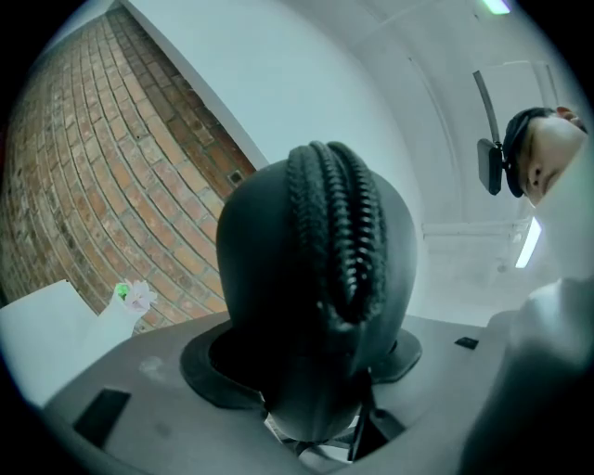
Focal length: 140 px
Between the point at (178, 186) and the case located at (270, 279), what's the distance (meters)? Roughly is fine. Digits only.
0.48
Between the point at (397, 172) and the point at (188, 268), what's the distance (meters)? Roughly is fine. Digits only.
1.39
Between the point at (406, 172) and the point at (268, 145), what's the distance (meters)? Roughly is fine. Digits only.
1.35
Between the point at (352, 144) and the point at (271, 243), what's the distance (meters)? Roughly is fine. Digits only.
0.72
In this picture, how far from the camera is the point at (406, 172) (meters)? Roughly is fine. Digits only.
1.07
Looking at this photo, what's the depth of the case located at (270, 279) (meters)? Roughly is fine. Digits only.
0.06
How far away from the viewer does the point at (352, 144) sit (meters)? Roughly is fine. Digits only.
0.57
